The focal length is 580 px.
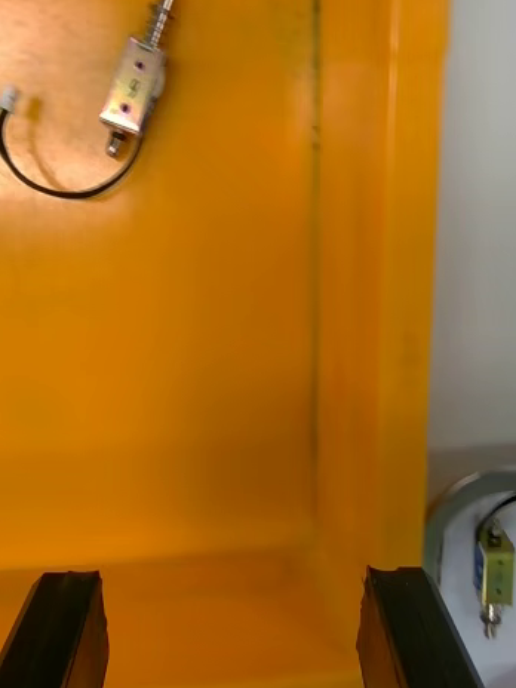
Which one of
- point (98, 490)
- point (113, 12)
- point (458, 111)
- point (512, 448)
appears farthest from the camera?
point (512, 448)

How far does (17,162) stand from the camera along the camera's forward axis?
207 mm

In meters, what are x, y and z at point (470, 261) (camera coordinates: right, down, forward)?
(0.087, -0.034, 0.241)

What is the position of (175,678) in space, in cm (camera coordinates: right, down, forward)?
(-2.9, 11.5, 20.5)

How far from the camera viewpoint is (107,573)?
254mm

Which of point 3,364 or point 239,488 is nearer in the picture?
point 3,364

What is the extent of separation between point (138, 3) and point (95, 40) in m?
0.020

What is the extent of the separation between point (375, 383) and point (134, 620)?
5.38 inches

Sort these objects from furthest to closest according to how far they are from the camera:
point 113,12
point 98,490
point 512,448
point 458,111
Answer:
point 512,448, point 98,490, point 458,111, point 113,12

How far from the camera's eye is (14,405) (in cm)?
23.2

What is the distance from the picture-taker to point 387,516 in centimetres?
18.9

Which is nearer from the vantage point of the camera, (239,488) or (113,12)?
(113,12)

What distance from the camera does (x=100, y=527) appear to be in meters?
0.252

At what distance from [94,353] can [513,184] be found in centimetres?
18.2

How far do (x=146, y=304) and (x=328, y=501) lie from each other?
0.110m

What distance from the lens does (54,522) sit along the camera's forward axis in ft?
0.815

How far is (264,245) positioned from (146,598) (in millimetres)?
151

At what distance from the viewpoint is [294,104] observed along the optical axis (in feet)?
0.702

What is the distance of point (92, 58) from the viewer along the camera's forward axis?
20.1 centimetres

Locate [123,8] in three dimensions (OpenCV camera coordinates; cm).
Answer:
(-4.7, -11.9, 19.7)

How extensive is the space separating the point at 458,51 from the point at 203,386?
0.164m

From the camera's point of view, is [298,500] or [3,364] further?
[298,500]

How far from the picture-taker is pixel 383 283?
16.8cm
